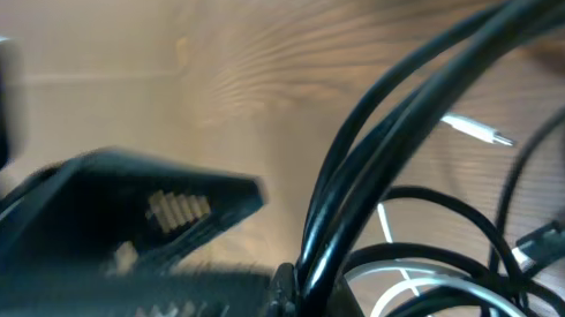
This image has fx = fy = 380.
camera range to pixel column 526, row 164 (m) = 0.17
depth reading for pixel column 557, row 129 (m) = 0.16
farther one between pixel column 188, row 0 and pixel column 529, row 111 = pixel column 188, row 0
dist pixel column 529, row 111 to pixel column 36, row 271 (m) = 0.21
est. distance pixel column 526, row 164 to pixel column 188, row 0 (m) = 0.77
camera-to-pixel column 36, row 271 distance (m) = 0.13
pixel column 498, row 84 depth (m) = 0.18
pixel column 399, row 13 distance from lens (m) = 0.24
